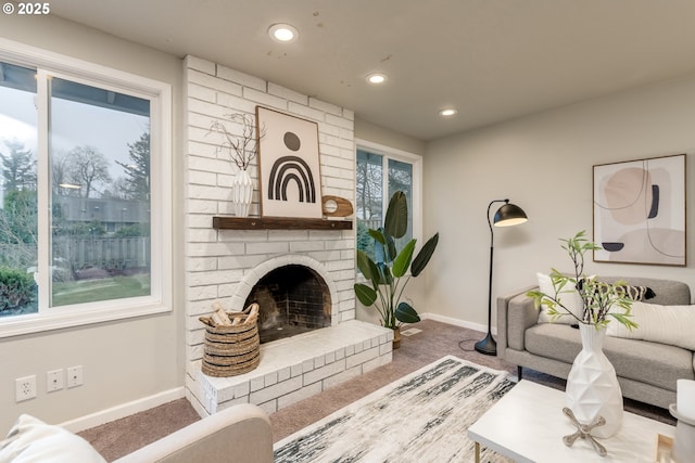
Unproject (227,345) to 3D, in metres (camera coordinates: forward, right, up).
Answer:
(1.98, -0.76, -0.72)

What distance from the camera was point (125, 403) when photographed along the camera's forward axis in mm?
2027

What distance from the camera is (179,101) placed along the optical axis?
2252 mm

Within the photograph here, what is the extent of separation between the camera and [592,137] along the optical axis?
9.50ft

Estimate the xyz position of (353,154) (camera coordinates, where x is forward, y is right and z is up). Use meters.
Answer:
(3.24, 0.06, 0.80)

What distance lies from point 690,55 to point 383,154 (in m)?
2.57

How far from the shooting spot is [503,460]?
1.63 meters

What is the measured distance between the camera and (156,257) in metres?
2.20

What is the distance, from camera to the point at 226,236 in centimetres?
234

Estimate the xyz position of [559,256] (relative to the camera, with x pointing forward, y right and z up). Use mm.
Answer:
(3080, 2096, -247)

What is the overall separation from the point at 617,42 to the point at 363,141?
2154 millimetres

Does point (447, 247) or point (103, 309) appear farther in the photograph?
point (447, 247)

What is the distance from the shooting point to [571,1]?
1665 millimetres

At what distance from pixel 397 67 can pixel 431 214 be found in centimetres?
223

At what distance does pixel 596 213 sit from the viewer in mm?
2836

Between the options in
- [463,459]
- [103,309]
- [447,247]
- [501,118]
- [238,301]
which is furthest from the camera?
[447,247]

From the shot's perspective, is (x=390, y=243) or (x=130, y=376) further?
(x=390, y=243)

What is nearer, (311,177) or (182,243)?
(182,243)

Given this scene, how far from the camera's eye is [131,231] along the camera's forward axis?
216cm

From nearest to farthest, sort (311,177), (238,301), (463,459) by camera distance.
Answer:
(463,459) < (238,301) < (311,177)

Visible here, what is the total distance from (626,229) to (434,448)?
246 cm

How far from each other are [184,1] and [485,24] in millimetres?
1708

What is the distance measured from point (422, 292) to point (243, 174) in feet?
9.40
